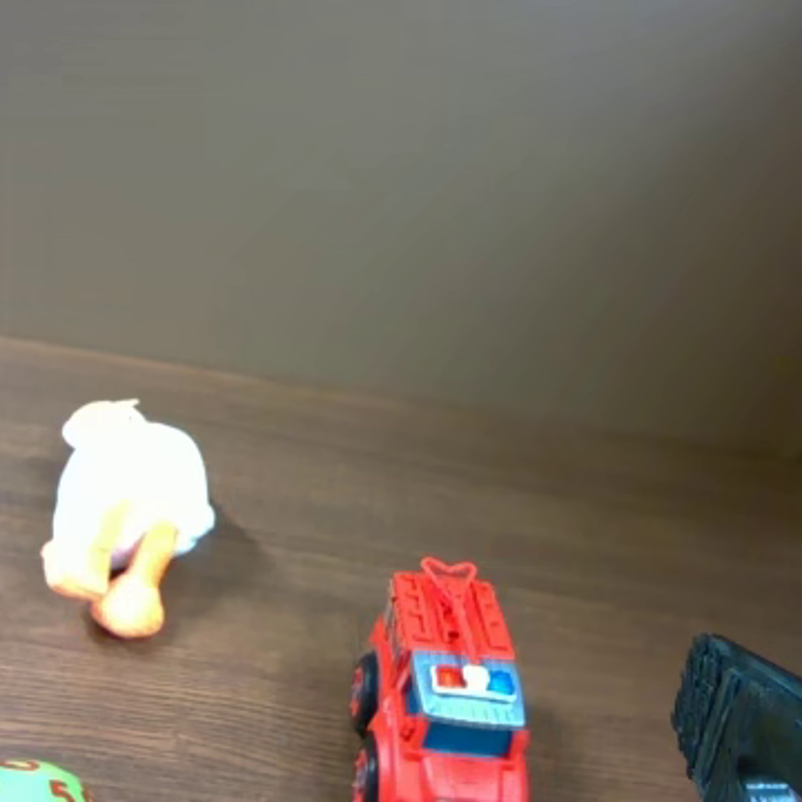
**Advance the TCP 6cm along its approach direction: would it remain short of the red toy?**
yes

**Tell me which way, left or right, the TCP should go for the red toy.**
right

